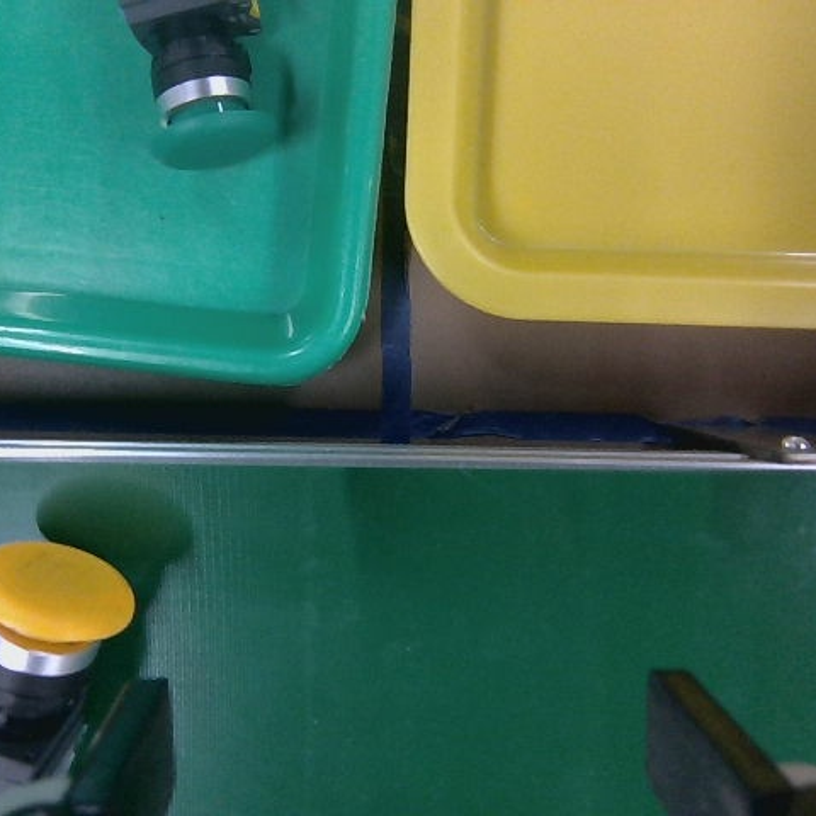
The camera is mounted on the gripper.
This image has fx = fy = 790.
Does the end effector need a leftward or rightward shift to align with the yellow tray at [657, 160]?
Right, as far as I can tell.
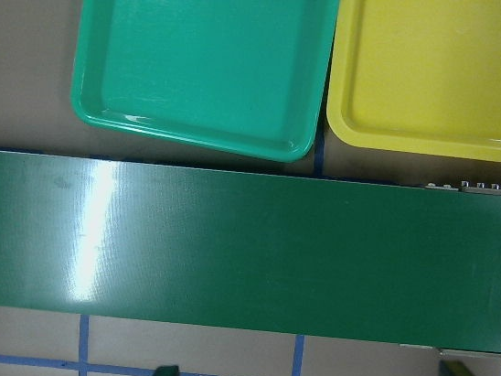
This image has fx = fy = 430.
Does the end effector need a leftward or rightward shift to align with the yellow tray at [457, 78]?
Right, as far as I can tell.
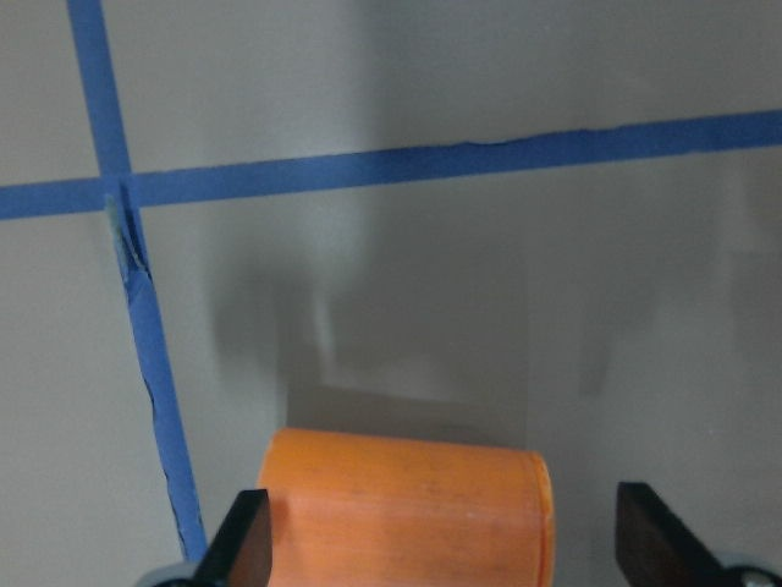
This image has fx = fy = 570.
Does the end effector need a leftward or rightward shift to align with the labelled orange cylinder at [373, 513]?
Left, as far as I can tell.
